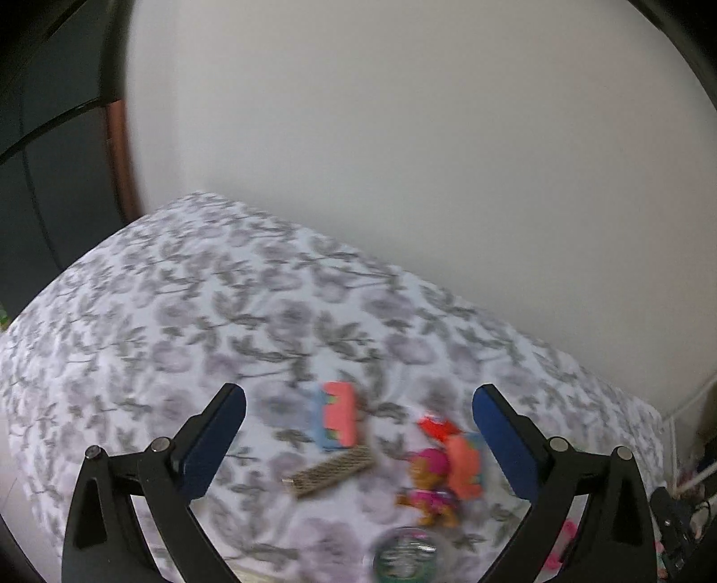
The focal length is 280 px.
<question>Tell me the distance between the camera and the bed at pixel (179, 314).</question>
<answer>32.6 cm</answer>
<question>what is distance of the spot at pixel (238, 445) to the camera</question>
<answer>23.0 cm</answer>
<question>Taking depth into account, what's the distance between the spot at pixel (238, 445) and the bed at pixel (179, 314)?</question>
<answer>20.6 cm</answer>
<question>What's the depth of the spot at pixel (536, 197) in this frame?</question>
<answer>30.3 cm</answer>
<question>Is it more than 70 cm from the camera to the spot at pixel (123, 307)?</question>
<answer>nope</answer>
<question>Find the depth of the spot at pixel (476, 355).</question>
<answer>34.7 cm</answer>
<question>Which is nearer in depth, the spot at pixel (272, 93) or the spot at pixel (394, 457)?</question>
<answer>the spot at pixel (394, 457)</answer>
